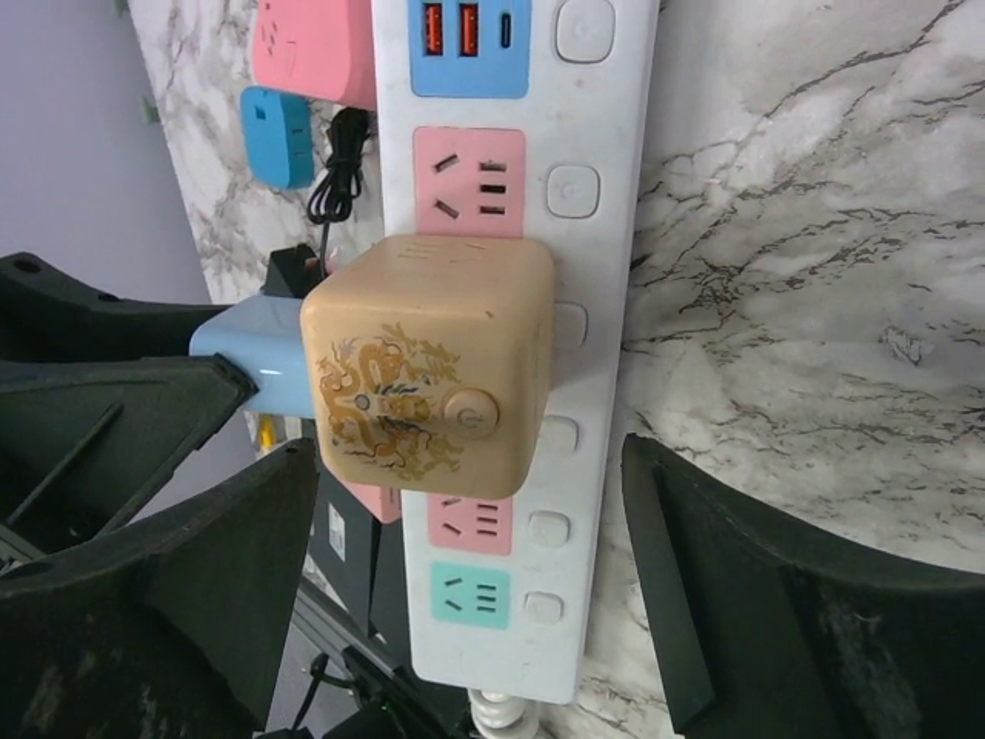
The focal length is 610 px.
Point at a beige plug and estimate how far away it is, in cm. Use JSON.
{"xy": [425, 334], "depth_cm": 13.9}
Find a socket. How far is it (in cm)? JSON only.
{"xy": [470, 170], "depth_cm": 17.5}
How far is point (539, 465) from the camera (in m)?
0.219
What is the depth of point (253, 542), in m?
0.108
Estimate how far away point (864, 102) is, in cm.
14.4
